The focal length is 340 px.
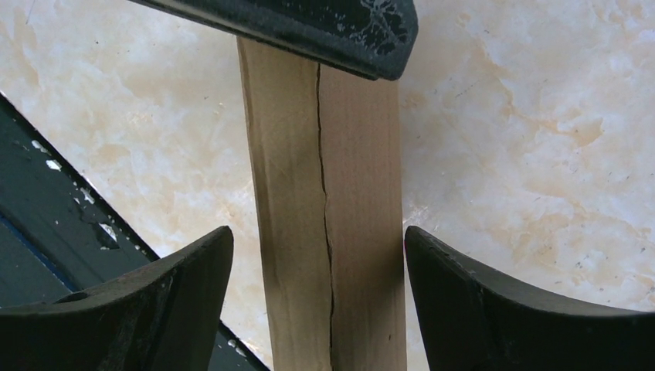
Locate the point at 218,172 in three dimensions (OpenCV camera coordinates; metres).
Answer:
(-0.077, -0.010, 0.233)

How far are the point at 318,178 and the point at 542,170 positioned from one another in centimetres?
17.1

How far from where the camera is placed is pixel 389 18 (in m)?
0.062

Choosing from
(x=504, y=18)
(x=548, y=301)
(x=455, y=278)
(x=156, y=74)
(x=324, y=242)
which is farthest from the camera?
(x=156, y=74)

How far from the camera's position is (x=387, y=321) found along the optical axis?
0.482 ft

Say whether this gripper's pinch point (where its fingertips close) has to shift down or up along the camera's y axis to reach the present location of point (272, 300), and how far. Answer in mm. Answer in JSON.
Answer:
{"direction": "down", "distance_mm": 29}

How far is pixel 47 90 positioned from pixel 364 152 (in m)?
0.241

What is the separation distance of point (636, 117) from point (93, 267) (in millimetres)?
389

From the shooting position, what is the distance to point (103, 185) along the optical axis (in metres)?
0.241

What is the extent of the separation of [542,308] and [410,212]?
166 millimetres

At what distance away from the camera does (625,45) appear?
203 millimetres

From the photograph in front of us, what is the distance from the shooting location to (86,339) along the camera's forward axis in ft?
0.186

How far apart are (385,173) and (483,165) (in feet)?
0.375

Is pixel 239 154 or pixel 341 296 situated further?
pixel 239 154

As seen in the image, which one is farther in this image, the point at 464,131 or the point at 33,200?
the point at 33,200

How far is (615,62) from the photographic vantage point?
205 millimetres

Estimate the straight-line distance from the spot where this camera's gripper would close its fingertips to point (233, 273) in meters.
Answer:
0.124

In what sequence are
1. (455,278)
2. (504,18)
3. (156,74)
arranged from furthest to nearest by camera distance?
(156,74)
(504,18)
(455,278)

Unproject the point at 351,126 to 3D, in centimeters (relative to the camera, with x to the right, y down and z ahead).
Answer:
(0.9, -2.3, 12.8)

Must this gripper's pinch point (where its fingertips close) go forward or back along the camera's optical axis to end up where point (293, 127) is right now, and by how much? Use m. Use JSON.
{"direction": "back", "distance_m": 0.019}

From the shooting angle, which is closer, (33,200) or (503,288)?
(503,288)

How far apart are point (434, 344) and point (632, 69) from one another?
0.220 metres

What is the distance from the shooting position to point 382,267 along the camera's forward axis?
0.142 meters

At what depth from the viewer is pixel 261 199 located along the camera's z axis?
142 mm

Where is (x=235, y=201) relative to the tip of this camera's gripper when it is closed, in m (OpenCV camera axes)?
(-0.061, -0.011, 0.087)

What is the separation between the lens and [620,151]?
0.699 ft

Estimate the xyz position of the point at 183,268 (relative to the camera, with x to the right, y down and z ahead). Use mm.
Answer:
(-41, 23, 95)
